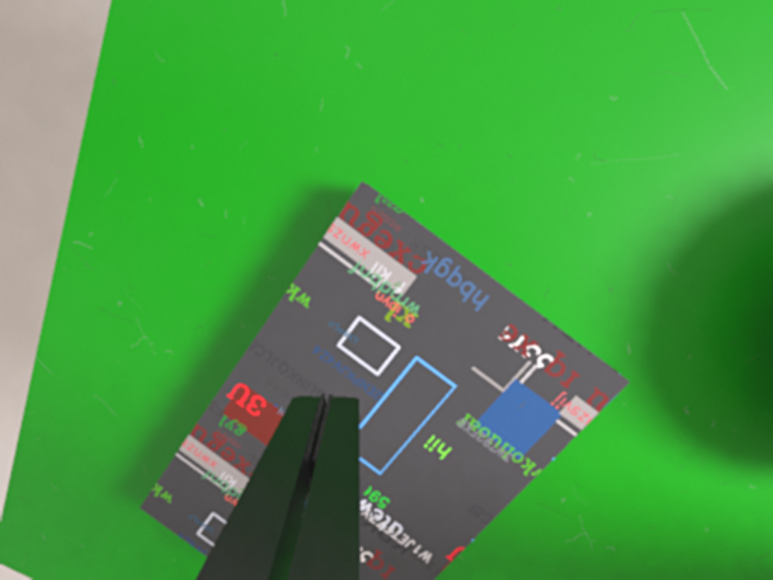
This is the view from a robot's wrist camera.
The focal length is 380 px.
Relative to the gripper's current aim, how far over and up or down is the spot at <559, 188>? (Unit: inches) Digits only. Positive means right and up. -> [3.6, 1.0]
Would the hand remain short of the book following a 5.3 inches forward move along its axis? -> Nope.
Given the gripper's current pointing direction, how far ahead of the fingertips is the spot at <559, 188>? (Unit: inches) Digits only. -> 4.9
